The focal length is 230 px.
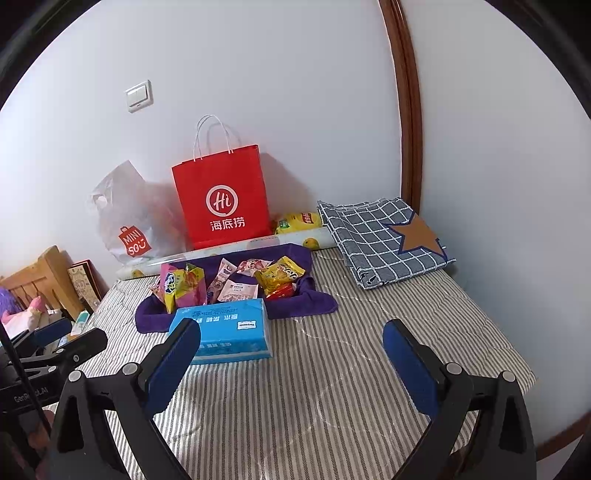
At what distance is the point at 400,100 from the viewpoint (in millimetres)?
516

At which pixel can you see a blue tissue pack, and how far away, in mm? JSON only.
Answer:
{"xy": [229, 332], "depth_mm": 291}

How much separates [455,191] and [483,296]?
0.28m

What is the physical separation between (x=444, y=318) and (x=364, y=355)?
0.551 ft

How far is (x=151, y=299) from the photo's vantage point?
0.41m

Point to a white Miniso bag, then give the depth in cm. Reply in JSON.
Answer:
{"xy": [129, 218], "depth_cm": 47.9}

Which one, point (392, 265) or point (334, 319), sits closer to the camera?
point (334, 319)

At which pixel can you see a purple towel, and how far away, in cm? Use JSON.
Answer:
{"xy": [314, 303], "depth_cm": 38.3}

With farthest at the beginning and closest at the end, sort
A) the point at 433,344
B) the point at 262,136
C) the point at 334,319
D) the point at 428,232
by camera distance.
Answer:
the point at 262,136, the point at 428,232, the point at 334,319, the point at 433,344

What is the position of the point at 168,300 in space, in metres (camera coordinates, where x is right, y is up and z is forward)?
(-0.221, -0.079, 0.361)

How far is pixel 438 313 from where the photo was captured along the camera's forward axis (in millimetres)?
337

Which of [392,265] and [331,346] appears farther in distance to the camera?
[392,265]

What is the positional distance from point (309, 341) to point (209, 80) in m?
0.67

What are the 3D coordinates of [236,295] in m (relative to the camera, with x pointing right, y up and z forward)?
(-0.106, -0.075, 0.423)

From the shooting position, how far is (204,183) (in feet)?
1.69

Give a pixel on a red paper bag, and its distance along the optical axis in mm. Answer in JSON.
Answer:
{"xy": [222, 196], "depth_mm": 535}

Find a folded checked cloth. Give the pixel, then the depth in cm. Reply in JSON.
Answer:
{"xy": [384, 240], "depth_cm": 51.3}

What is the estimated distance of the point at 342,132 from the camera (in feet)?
1.90

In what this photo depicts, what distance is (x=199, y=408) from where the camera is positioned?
0.24 metres

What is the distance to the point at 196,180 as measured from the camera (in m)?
0.51

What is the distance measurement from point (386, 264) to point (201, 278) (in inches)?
14.67

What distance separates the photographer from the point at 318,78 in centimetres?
48.6
